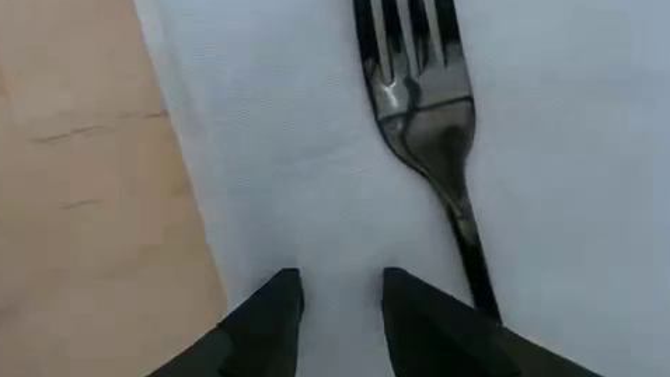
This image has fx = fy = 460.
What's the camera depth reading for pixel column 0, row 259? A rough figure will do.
11 centimetres
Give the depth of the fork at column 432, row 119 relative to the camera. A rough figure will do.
11 centimetres
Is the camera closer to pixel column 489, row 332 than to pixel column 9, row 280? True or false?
true
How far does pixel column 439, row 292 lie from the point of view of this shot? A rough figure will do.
9 centimetres
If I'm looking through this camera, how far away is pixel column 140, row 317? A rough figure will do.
11 centimetres
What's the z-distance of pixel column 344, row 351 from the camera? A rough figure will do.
11 centimetres
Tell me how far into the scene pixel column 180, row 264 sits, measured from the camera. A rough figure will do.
11 centimetres
